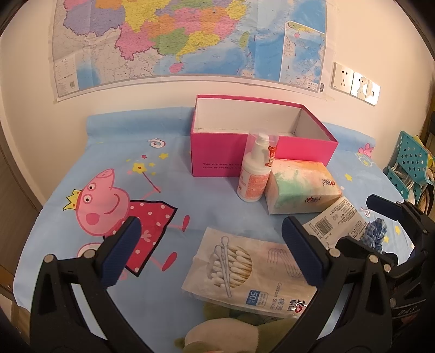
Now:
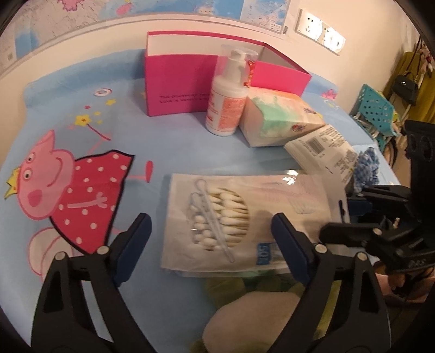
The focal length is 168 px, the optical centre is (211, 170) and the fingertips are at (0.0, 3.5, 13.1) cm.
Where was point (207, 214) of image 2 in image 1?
[223, 261]
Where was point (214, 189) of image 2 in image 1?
[233, 246]
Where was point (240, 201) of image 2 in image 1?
[248, 258]
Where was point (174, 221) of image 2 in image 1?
[199, 261]
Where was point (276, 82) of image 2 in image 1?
[302, 153]
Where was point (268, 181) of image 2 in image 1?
[274, 247]
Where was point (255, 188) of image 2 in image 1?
[263, 251]
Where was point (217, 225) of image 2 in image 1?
[227, 270]
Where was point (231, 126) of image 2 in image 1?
[256, 196]
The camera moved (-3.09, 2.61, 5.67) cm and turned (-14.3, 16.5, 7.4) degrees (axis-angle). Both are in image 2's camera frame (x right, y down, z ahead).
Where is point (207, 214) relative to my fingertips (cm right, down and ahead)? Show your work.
Same point in image 1: (223, 261)
Lens distortion: too large to triangulate
Depth ≈ 11.9 cm
Right of the camera = (x − centre x) × depth ÷ focal length = (207 − 211) × 11.9 ÷ 168 = -0.3 cm
Down from the camera = (y − centre y) × depth ÷ focal length = (214 − 170) × 11.9 ÷ 168 = 3.1 cm
From the fingertips = (right, down, depth) − fingertips = (-0.3, 3.1, 11.9) − (0.0, 3.5, 13.1) = (-0.3, -0.4, -1.2) cm
Would closing now pinch that exact spot? yes
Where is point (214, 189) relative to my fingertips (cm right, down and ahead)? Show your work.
Same point in image 1: (233, 246)
Lens distortion: too large to triangulate
Depth ≈ 12.9 cm
Right of the camera = (x − centre x) × depth ÷ focal length = (214 − 211) × 12.9 ÷ 168 = 0.2 cm
Down from the camera = (y − centre y) × depth ÷ focal length = (189 − 170) × 12.9 ÷ 168 = 1.5 cm
From the fingertips = (right, down, depth) − fingertips = (0.2, 1.5, 12.9) − (0.0, 3.5, 13.1) = (0.2, -2.0, -0.2) cm
Would closing now pinch that exact spot? no
